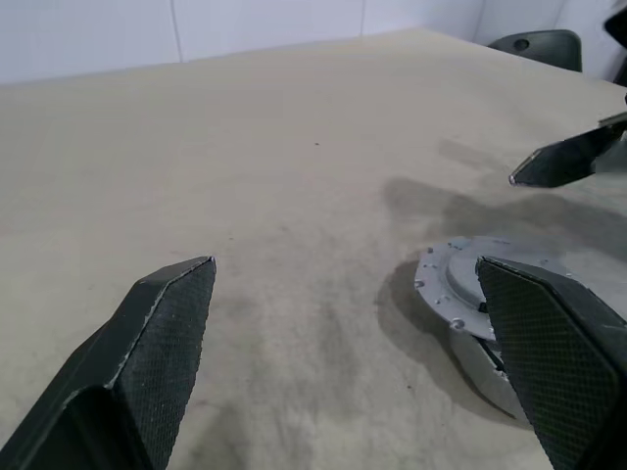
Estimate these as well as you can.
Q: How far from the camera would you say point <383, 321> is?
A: 22.4 cm
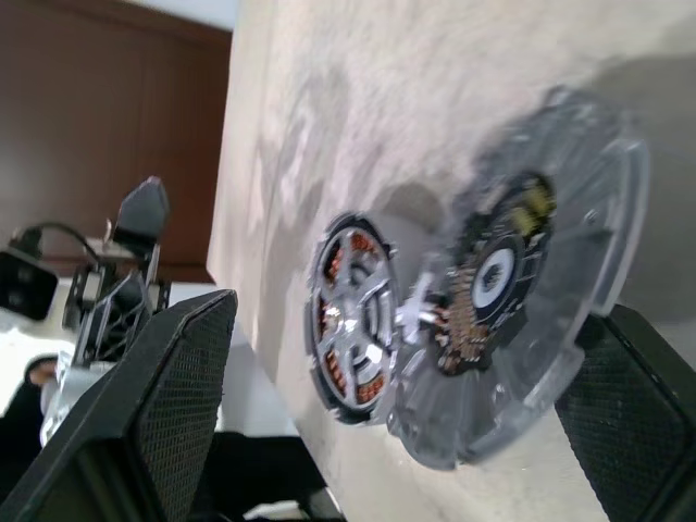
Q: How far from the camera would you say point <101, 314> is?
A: 22.2 cm
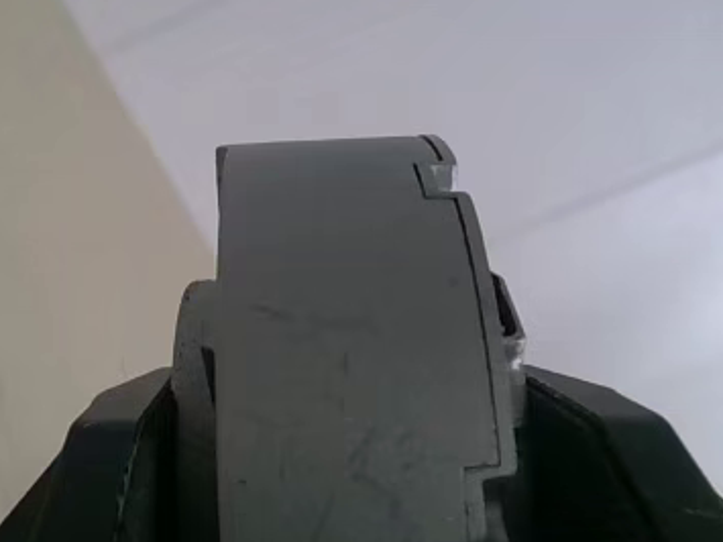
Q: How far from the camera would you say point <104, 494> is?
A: 6.9 cm
